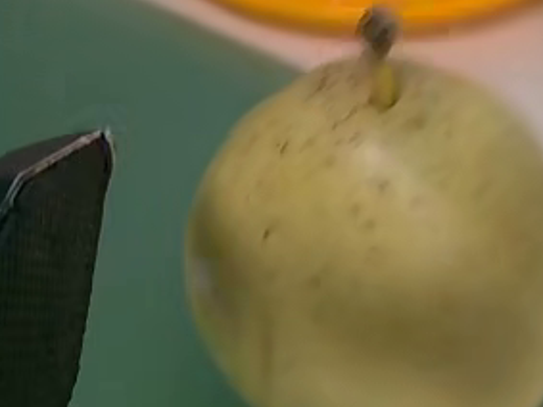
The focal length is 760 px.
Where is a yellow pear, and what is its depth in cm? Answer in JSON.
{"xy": [384, 265], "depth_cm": 10.5}
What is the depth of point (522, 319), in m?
0.111
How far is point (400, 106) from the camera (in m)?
0.113
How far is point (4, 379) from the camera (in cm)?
6.7
